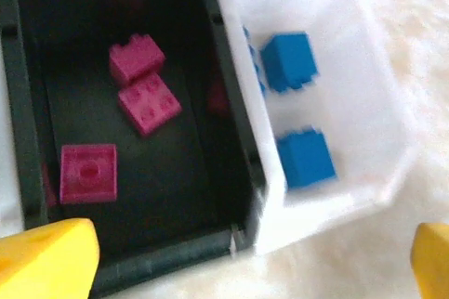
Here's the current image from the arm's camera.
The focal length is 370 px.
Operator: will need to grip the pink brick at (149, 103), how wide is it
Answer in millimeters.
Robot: Around 33 mm across.
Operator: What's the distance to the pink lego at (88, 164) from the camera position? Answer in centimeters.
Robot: Roughly 22.7 cm.
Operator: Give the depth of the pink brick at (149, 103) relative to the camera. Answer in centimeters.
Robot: Estimated at 25.4 cm.
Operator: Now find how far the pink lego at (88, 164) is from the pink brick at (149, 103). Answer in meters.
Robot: Roughly 0.056 m.
